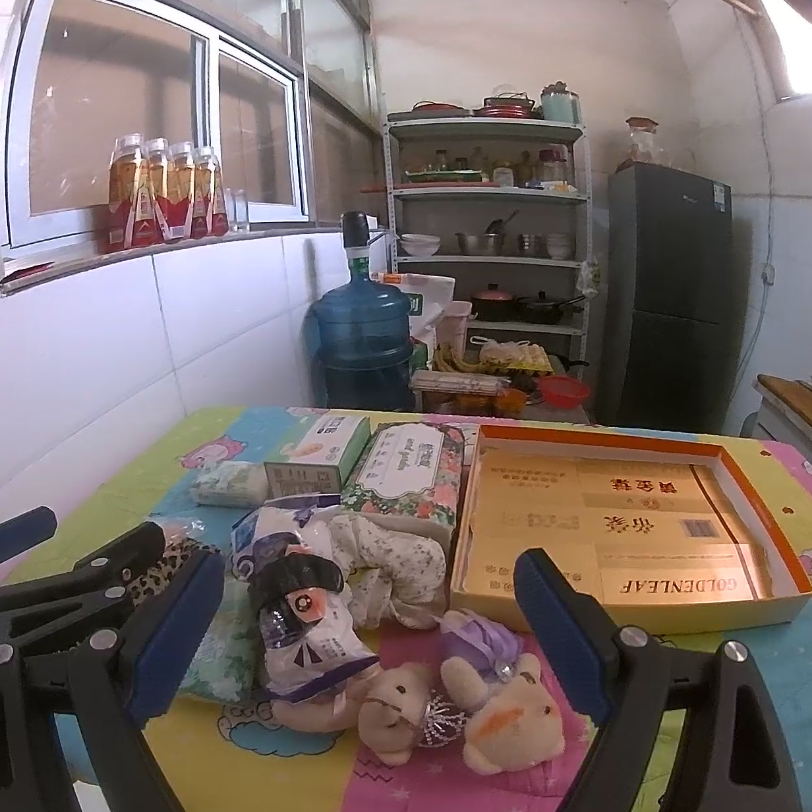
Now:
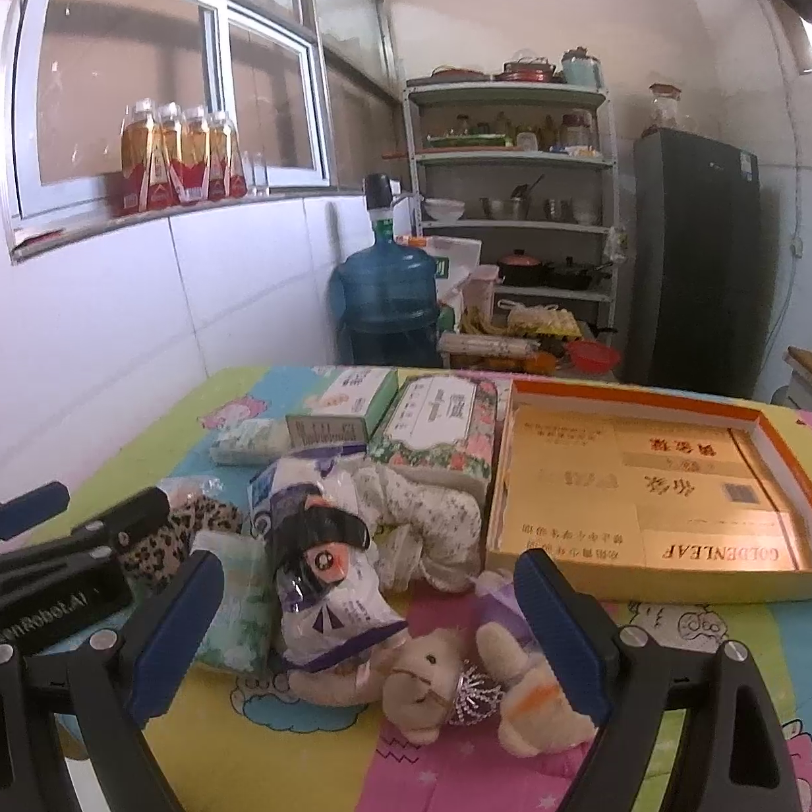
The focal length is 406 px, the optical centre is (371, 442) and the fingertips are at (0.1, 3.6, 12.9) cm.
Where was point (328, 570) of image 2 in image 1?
[307, 611]
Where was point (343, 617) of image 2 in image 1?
[321, 652]
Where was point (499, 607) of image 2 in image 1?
[461, 643]
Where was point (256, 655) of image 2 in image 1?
[242, 686]
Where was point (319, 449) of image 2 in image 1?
[296, 499]
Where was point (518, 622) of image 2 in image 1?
[479, 655]
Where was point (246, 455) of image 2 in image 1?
[226, 497]
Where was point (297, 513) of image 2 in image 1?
[278, 559]
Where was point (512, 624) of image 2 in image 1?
[473, 658]
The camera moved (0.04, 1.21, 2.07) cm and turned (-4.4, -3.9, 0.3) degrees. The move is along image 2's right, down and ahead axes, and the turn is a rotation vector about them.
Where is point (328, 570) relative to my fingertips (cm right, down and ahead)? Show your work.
Same point in image 1: (307, 611)
Lens distortion: small
Without the rotation = (307, 611) rotated by (4.4, 3.9, -0.3) degrees = (337, 575)
Parallax in x = 337 - 328 = 9 px, too small to triangulate
Estimated depth ≈ 16.7 cm
Right of the camera ≈ -1.8 cm
Down from the camera ≈ 5.5 cm
Offset = (right, down, depth) - fingertips = (-1.8, 5.5, 16.7) - (0.1, 3.6, 12.9) = (-1.9, 1.9, 3.8) cm
Between the fingers? no
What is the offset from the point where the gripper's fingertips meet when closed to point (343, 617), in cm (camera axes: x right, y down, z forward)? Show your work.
Same point in image 1: (321, 652)
Lens distortion: too large to triangulate
Estimated depth ≈ 15.7 cm
Right of the camera ≈ -1.2 cm
Down from the camera ≈ 7.3 cm
Offset = (right, down, depth) - fingertips = (-1.2, 7.3, 15.7) - (0.1, 3.6, 12.9) = (-1.3, 3.7, 2.8) cm
Between the fingers? no
